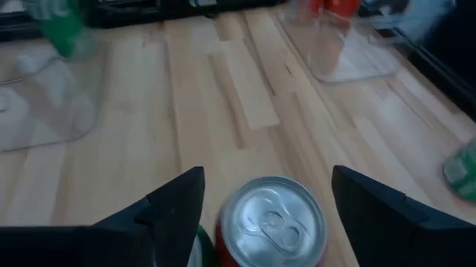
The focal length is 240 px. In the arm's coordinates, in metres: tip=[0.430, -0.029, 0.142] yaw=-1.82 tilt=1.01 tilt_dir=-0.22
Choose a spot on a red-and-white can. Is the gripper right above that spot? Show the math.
Red-and-white can: at (270, 227)
Where the gripper would land: (260, 202)
Error right in the image: about 0.004 m
Error up in the image: about -0.013 m
Image right, in the arm's axes = (cos(yaw), sin(yaw)) = (cos(-1.82), sin(-1.82)) = (-0.247, -0.969)
Image up, in the arm's axes = (-sin(yaw), cos(yaw)) = (0.969, -0.247)
Move = error right * image right + error up * image up = 0.004 * (-0.247, -0.969) + (-0.013) * (0.969, -0.247) = (-0.014, -0.001) m
Goal = tip + move = (0.430, -0.029) + (-0.014, -0.001) = (0.416, -0.030) m
Distance to move = sqrt((-0.014)^2 + (-0.001)^2) = 0.014 m
Lined up (within 0.02 m)? 0.014 < 0.02, so yes
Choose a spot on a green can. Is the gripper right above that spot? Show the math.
Green can: at (56, 14)
Where the gripper would land: (260, 202)
Error right in the image: about -0.281 m
Error up in the image: about 0.297 m
Image right, in the arm's axes = (cos(yaw), sin(yaw)) = (cos(-1.82), sin(-1.82)) = (-0.247, -0.969)
Image up, in the arm's axes = (-sin(yaw), cos(yaw)) = (0.969, -0.247)
Move = error right * image right + error up * image up = -0.281 * (-0.247, -0.969) + 0.297 * (0.969, -0.247) = (0.357, 0.199) m
Goal = tip + move = (0.430, -0.029) + (0.357, 0.199) = (0.787, 0.170) m
Distance to move = sqrt(0.357^2 + 0.199^2) = 0.409 m
Lined up (within 0.02 m)? 0.409 >= 0.02, so no
